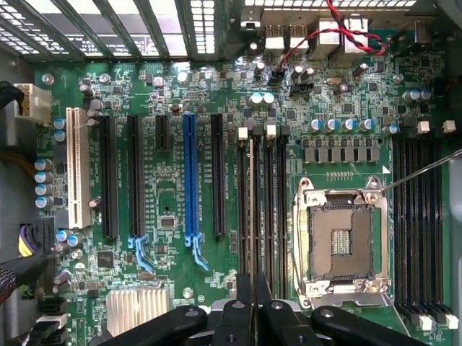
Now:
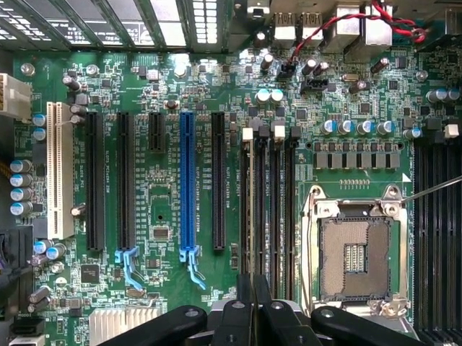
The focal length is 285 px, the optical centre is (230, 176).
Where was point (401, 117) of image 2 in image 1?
[380, 116]
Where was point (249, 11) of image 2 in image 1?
[242, 25]
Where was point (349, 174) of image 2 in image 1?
[335, 167]
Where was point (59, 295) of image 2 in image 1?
[78, 278]
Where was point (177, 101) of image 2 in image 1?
[180, 105]
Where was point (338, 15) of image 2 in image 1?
[320, 27]
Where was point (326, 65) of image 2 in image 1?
[312, 70]
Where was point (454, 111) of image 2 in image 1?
[427, 109]
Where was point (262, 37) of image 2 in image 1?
[254, 47]
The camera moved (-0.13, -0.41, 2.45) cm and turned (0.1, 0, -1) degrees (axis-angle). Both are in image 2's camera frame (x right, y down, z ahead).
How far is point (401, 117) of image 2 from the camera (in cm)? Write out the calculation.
Same point in image 1: (380, 116)
Lens distortion: small
Corrected for the turn = (380, 116) rotated by (-0.1, 0, 1) degrees = (381, 119)
Parallax in x = 381 - 401 = -20 px
Pixels from centre = 381 - 230 = 151 px
Depth = (focal length * move right - pixels from centre * move ahead) / parallax = (285 * (-0.13) - 151 * 2.45) / (-20) = (-37.05 - 369.95) / (-20) = -407 / (-20) = 20.4 cm
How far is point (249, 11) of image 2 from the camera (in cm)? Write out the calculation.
Same point in image 1: (242, 25)
Lens distortion: small
Corrected for the turn = (242, 25) rotated by (-0.1, 0, 1) degrees = (245, 26)
Parallax in y = 26 - 11 = 15 px
Pixels from centre = 26 - 176 = -150 px
Depth = (focal length * move down - pixels from centre * move ahead) / parallax = (285 * (-0.41) - (-150) * 2.45) / 15 = (-116.85 - (-367.5)) / 15 = 250.65 / 15 = 16.7 cm
